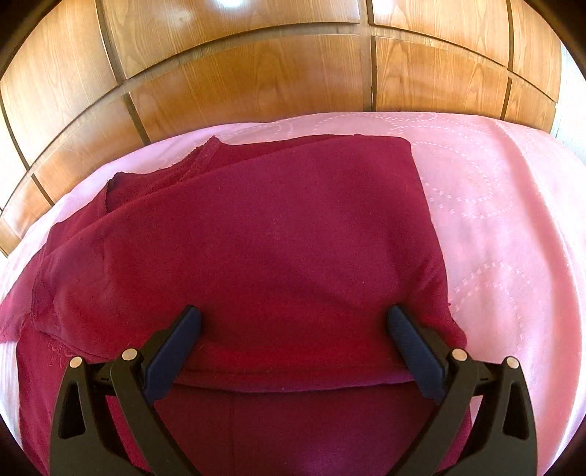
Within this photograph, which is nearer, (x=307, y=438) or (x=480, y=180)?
(x=307, y=438)

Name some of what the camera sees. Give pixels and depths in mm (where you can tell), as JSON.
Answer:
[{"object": "wooden panelled wall", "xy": [256, 73], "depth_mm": 253}, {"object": "dark red garment", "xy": [278, 249], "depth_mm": 114}, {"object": "pink bedspread", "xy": [505, 227]}]

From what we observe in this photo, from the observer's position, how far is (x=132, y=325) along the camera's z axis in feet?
0.347

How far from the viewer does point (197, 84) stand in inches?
9.81

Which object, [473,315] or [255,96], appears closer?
[473,315]

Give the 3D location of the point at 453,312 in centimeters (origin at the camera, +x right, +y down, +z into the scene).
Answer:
(9.3, 3.9, 10.1)

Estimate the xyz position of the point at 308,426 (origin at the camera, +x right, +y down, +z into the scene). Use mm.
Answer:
(8, 81, 77)

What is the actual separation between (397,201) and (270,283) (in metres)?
0.084

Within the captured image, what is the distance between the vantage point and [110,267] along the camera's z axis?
123mm

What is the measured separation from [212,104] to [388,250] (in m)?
0.322

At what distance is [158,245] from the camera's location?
0.408 ft

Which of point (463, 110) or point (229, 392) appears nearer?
point (229, 392)

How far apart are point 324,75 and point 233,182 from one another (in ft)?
0.867

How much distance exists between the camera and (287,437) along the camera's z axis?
7.4 centimetres

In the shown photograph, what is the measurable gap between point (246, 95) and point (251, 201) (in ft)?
0.830

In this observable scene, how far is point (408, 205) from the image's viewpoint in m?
0.118

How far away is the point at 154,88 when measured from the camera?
0.768 ft

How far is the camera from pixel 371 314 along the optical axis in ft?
0.334
